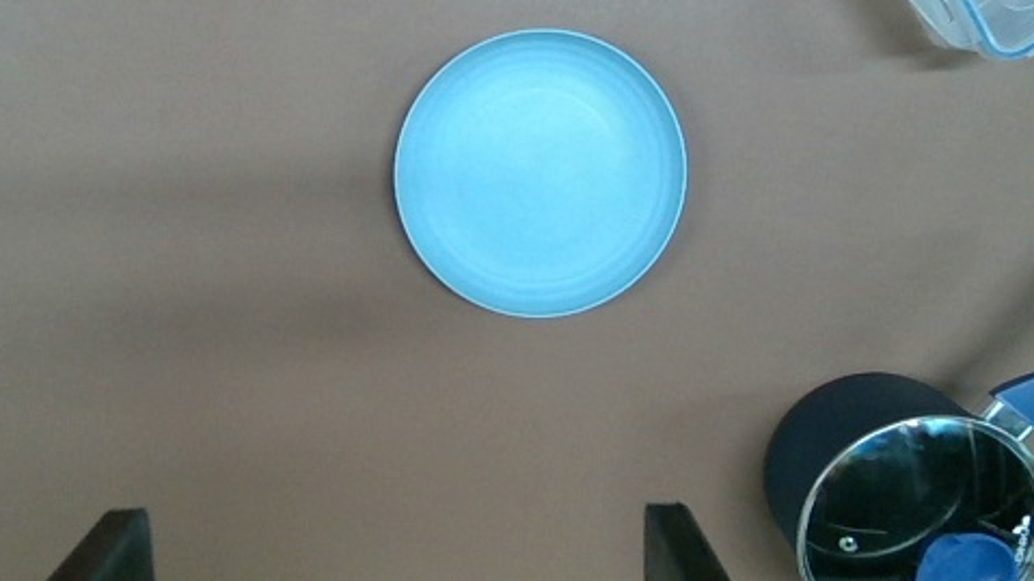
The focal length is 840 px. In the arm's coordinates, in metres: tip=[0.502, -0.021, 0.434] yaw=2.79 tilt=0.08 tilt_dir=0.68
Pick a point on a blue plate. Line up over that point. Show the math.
Blue plate: at (540, 165)
Going straight down, the gripper lands at: (461, 182)
Error right in the image: about 0.056 m
Error up in the image: about 0.011 m
Image right, in the arm's axes = (cos(yaw), sin(yaw)) = (cos(2.79), sin(2.79)) = (-0.939, 0.344)
Image up, in the arm's axes = (-sin(yaw), cos(yaw)) = (-0.344, -0.939)
Move = error right * image right + error up * image up = 0.056 * (-0.939, 0.344) + 0.011 * (-0.344, -0.939) = (-0.056, 0.009) m
Goal = tip + move = (0.502, -0.021) + (-0.056, 0.009) = (0.446, -0.012) m
Distance to move = sqrt((-0.056)^2 + 0.009^2) = 0.057 m
Already lined up (within 0.02 m)? 0.057 >= 0.02, so no
